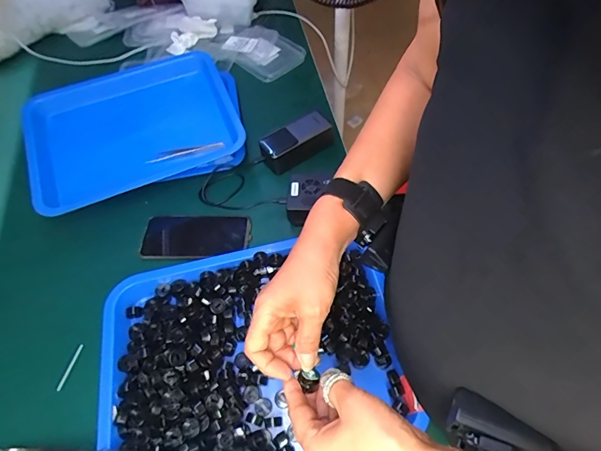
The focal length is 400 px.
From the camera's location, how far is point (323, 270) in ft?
1.170

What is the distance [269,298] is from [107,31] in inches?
30.04

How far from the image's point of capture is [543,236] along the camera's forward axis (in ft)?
0.588

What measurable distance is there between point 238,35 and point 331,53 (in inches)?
10.61

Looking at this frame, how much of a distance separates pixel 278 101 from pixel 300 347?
57.2cm

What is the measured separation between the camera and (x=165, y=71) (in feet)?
2.401

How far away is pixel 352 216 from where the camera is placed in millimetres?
380

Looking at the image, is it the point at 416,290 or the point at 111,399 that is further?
the point at 111,399

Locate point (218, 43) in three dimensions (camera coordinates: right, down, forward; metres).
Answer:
(-0.174, -0.392, 0.875)

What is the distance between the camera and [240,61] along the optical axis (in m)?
0.846

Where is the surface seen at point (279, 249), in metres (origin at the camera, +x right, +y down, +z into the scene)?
(-0.029, 0.035, 0.597)

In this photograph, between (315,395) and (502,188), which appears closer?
(502,188)

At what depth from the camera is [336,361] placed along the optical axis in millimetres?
521

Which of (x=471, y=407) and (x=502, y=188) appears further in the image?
(x=471, y=407)

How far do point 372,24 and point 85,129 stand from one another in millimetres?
1183

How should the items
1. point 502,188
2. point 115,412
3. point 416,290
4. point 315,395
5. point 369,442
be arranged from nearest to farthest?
1. point 502,188
2. point 369,442
3. point 416,290
4. point 315,395
5. point 115,412

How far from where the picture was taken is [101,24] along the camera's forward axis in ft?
2.826

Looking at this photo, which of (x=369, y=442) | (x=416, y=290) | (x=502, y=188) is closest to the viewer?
(x=502, y=188)

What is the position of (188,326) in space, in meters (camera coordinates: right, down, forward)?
(-0.144, 0.132, 0.533)

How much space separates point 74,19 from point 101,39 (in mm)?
72

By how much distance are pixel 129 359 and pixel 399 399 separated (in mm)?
345

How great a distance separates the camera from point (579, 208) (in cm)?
16.4

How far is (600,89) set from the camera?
0.518ft
